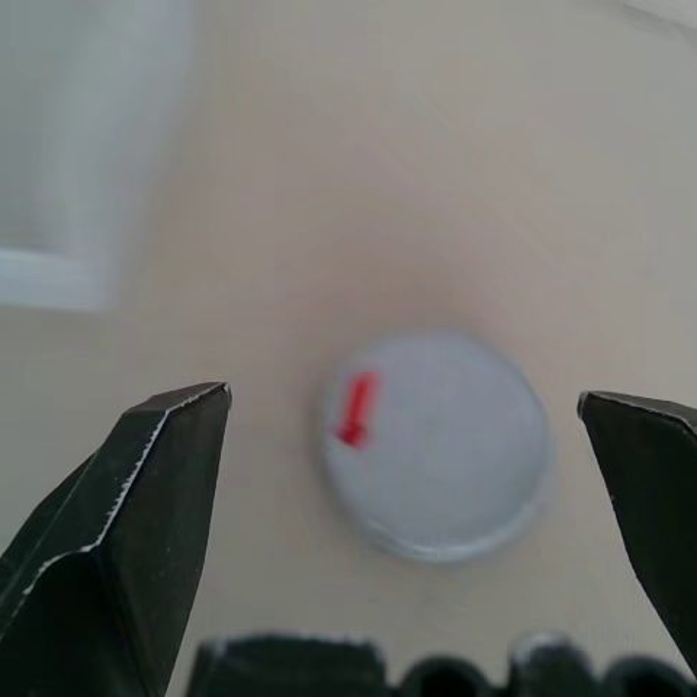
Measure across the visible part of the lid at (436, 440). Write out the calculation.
Physical size ≈ 5.8 cm
Opposite edges: (436, 330), (436, 561)
Size in pixels = 561 - 330 = 231 px
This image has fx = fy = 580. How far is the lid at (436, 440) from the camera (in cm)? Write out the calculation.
Distance from the camera = focal length × physical size / size in pixels = 580 × 5.8 / 231 = 14.6 cm
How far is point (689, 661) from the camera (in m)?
0.074
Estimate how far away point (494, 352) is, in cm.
15.3
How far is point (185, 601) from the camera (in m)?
0.077
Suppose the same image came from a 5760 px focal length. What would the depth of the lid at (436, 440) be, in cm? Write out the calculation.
Distance from the camera = focal length × physical size / size in pixels = 5760 × 5.8 / 231 = 144.6 cm
